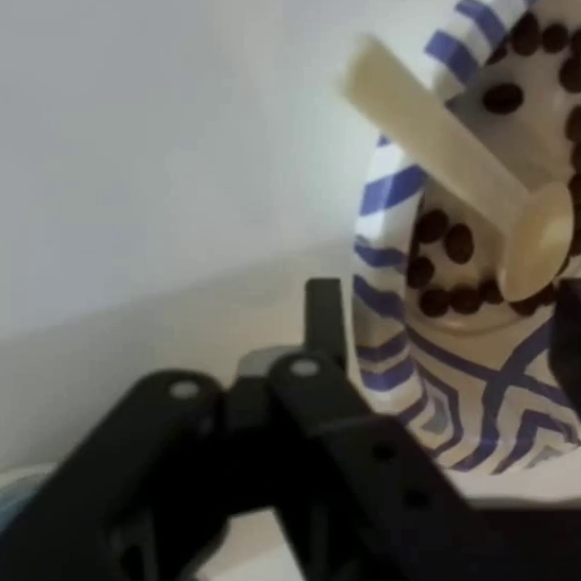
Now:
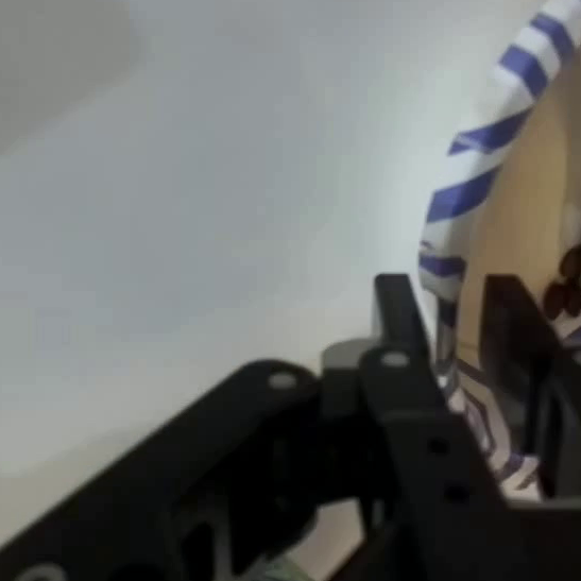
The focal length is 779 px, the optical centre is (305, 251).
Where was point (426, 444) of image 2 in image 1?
on the gripper
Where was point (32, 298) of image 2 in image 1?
out of view
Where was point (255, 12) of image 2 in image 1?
out of view
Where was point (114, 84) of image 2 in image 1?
out of view
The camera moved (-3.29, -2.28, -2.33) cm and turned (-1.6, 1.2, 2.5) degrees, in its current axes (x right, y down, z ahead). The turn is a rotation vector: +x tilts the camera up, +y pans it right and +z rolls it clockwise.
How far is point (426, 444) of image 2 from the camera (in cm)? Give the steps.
In image 1: it moves with the camera, so can't triangulate
Estimated depth ≈ 9.7 cm
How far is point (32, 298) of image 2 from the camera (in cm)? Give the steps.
In image 1: out of view, so can't triangulate
Estimated depth ≈ 15.0 cm
